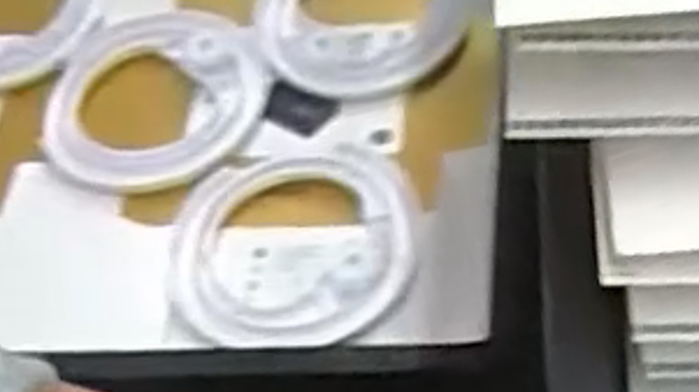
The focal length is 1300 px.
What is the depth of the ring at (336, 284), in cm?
69.9
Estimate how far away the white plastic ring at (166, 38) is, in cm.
77.2
